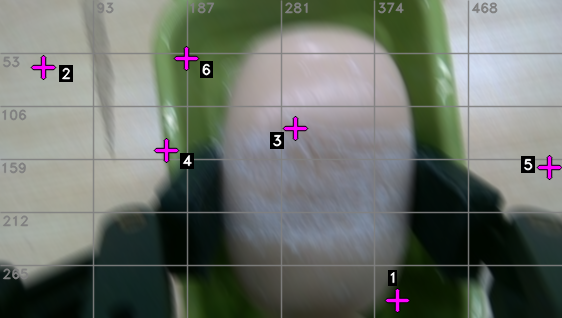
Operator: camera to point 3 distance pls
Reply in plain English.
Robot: The photo places point 3 at a depth of 6.8 centimeters.
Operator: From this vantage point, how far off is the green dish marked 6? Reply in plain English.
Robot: The range from the camera to the green dish marked 6 is 10.5 centimeters.
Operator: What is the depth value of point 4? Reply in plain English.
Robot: Point 4 lies at roughly 9.8 centimeters from the camera.
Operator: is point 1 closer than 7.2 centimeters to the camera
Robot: No
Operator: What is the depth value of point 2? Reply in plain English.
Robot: The estimated depth of point 2 from the camera is 13.7 centimeters.
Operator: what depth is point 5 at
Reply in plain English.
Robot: Point 5 lies at roughly 11.9 centimeters from the camera.
